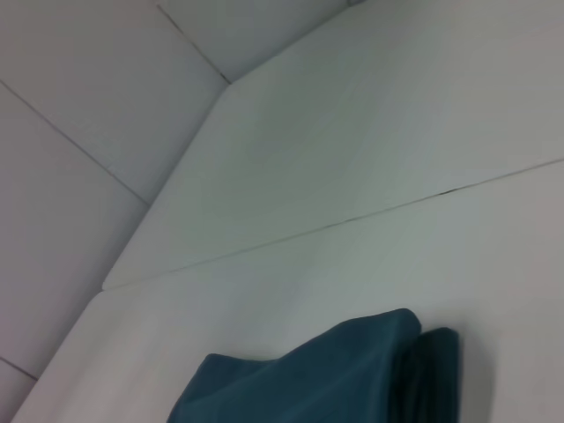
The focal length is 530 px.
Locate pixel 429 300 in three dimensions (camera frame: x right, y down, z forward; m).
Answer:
(0.106, 0.064, 0.399)

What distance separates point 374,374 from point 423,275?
93 millimetres

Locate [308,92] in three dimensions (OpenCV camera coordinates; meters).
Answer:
(0.036, -0.200, 0.877)

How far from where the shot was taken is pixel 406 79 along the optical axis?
664mm

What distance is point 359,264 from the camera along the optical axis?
0.484m

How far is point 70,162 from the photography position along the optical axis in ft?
3.301

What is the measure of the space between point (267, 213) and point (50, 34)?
61.5 cm

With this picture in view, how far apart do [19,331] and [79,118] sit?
403 mm

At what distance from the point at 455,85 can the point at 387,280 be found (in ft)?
0.825

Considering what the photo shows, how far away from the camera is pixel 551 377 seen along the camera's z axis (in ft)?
0.989

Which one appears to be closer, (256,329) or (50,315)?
(256,329)

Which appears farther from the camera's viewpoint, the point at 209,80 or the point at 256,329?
the point at 209,80

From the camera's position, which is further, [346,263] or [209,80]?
[209,80]

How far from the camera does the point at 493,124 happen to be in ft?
1.597

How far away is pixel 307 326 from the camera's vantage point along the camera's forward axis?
477mm

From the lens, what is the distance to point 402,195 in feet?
1.673

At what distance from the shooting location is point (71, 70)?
1.024 m
